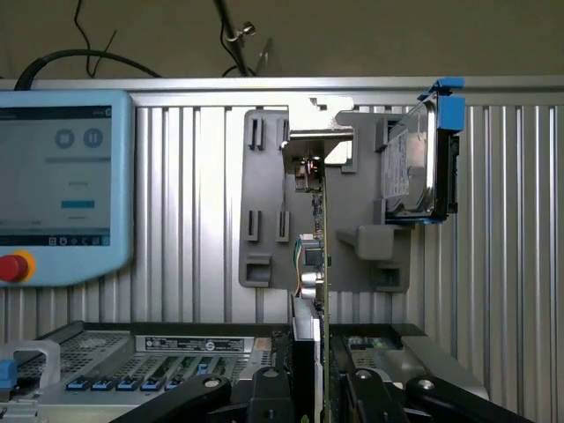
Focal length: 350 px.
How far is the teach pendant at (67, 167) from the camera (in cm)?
40.6
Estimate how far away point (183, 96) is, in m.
0.435
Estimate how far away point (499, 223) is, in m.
0.424
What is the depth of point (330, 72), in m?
1.255
